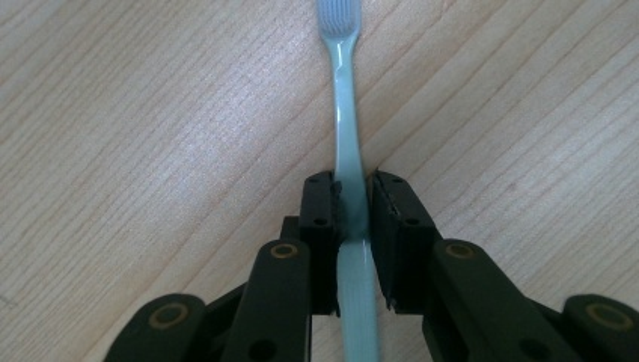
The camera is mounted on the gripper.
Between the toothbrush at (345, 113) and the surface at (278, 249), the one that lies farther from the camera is the toothbrush at (345, 113).
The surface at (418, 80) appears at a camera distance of 10cm.
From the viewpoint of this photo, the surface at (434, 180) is 11cm away.
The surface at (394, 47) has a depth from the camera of 10cm.
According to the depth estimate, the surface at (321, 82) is 10cm from the camera.
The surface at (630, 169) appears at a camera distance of 10cm.
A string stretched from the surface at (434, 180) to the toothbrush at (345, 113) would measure 4cm.
